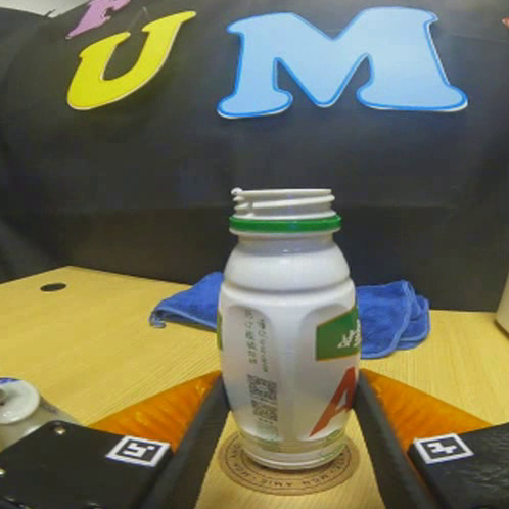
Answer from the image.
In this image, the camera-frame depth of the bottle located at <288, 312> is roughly 0.105 m.
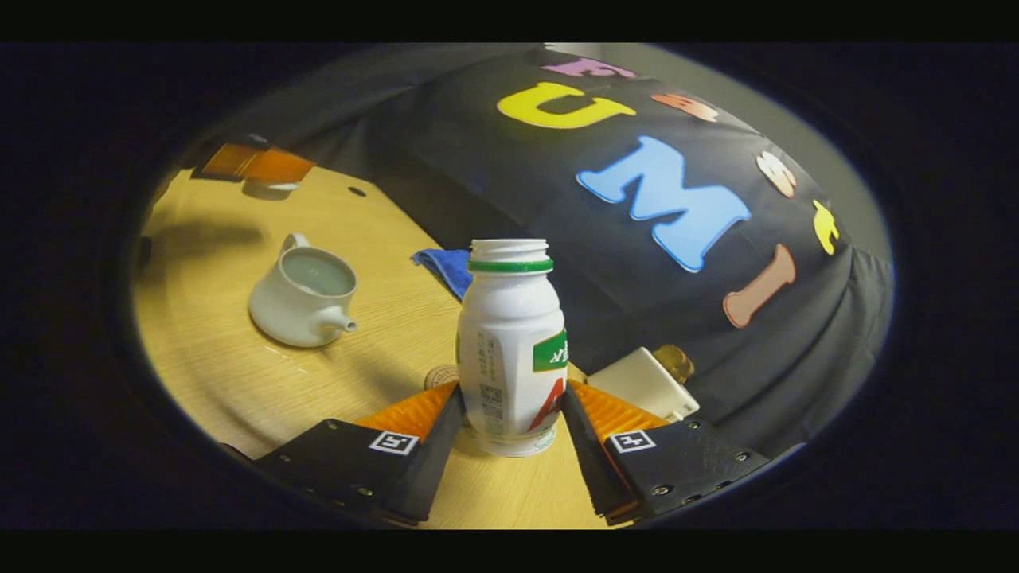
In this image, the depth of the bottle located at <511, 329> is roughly 0.105 m.
